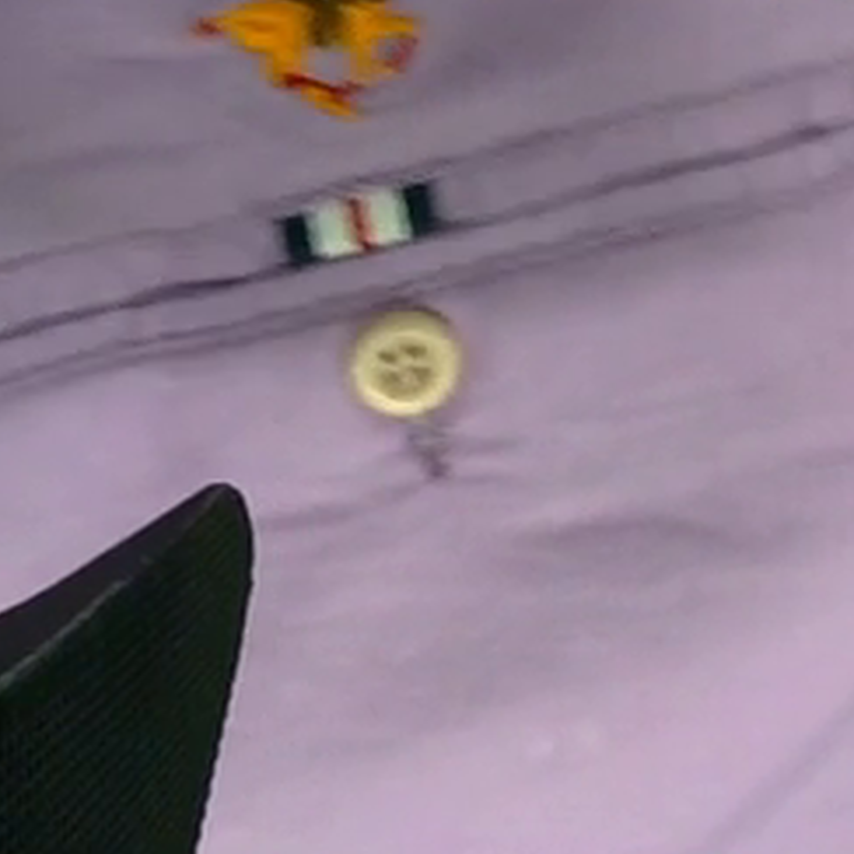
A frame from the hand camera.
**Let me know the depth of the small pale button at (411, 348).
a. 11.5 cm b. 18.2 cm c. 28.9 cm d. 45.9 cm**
b

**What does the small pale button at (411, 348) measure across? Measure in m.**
0.014 m

